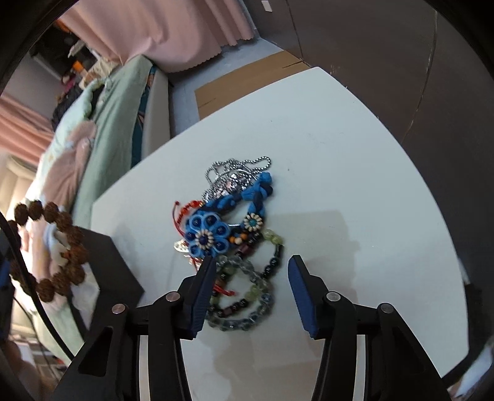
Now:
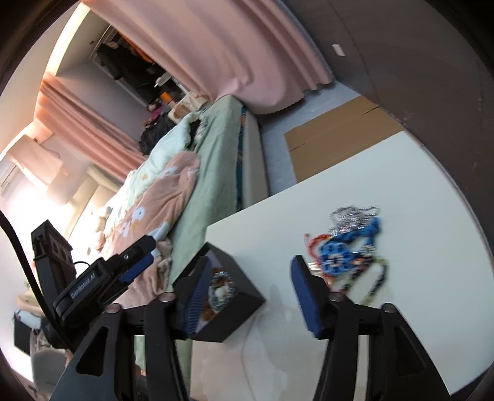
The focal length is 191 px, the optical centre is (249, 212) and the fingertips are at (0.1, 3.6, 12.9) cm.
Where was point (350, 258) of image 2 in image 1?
[227, 235]
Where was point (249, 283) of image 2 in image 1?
[126, 270]
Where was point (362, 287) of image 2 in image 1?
[248, 275]
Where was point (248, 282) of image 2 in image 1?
[123, 270]
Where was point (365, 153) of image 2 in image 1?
[264, 90]
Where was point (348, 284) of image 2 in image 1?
[227, 272]
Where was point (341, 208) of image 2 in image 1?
[219, 163]
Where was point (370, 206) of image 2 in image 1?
[259, 157]
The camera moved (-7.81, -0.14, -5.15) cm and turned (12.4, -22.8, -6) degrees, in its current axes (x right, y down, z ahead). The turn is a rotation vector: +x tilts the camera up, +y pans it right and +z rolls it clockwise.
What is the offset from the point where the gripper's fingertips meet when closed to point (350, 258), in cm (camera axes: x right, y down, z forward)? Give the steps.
In image 1: (227, 235)
Lens distortion: too large to triangulate
Depth by eye ≈ 19.1 cm
Right of the camera ≈ 11.5 cm
Down from the camera ≈ 5.2 cm
From the fingertips = (right, down, depth) - fingertips = (11.5, 5.2, 19.1) - (0.1, 3.6, 12.9) = (11.4, 1.6, 6.2) cm
Is that point where the fingertips would close? no
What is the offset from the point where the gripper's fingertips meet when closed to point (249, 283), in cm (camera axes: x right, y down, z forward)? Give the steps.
In image 1: (126, 270)
Lens distortion: too large to triangulate
Depth by eye ≈ 26.4 cm
Right of the camera ≈ 0.0 cm
Down from the camera ≈ 10.2 cm
From the fingertips = (right, down, depth) - fingertips = (0.0, 10.2, 26.4) - (0.1, 3.6, 12.9) = (-0.1, 6.6, 13.5) cm
Is that point where the fingertips would close? no
